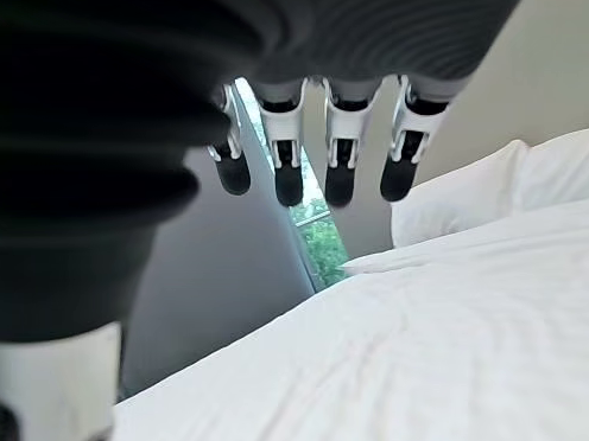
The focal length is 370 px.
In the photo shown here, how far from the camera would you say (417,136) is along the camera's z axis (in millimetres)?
152

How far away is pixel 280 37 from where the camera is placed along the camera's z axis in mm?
70

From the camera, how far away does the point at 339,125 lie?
16.1cm

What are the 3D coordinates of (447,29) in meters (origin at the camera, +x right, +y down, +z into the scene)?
(0.031, -0.038, 0.079)

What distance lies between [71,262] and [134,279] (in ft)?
0.038

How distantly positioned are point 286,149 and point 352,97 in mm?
40

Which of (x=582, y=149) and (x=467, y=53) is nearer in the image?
(x=467, y=53)

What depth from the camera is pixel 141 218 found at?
60 millimetres

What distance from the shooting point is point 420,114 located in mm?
139

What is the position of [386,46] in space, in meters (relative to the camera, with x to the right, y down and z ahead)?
(0.019, -0.035, 0.081)

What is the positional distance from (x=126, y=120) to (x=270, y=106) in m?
0.096

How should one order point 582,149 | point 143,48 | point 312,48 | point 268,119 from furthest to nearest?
point 582,149, point 268,119, point 312,48, point 143,48

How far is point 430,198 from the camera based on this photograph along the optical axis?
928 mm

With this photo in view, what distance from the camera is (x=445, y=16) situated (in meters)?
0.076

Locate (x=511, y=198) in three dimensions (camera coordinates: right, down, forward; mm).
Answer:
(477, -47, 831)

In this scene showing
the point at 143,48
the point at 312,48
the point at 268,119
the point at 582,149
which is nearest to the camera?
the point at 143,48

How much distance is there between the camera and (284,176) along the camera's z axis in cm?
18.3

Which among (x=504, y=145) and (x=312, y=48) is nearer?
(x=312, y=48)

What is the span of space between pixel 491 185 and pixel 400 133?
0.816 m

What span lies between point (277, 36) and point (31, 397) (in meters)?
0.073

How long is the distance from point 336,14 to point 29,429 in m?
0.090

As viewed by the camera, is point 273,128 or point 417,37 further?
point 273,128

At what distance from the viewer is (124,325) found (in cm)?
7.1
